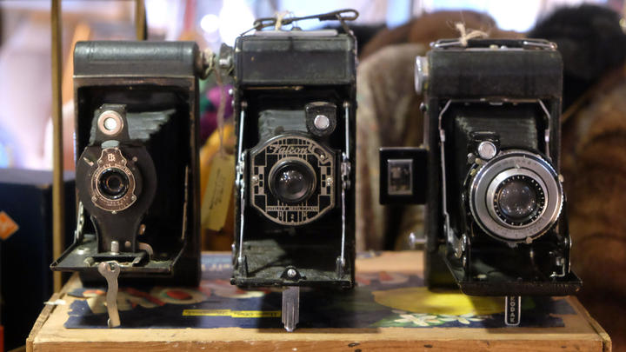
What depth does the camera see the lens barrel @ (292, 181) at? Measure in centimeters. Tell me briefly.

The depth at the lens barrel @ (292, 181) is 68.2 centimeters.

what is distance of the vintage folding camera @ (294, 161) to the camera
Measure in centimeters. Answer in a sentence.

In camera coordinates, the vintage folding camera @ (294, 161) has a depth of 68.1 centimeters.

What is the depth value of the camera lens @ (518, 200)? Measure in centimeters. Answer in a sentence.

From where the picture was taken, the camera lens @ (518, 200) is about 67.4 centimeters away.

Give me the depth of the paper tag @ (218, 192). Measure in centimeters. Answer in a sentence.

In this image, the depth of the paper tag @ (218, 192) is roughly 78.5 centimeters.

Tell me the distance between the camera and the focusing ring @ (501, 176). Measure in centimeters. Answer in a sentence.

The focusing ring @ (501, 176) has a depth from the camera of 67.1 centimeters.

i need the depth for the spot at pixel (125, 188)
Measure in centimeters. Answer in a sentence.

From where the picture was taken, the spot at pixel (125, 188) is about 68.9 centimeters away.

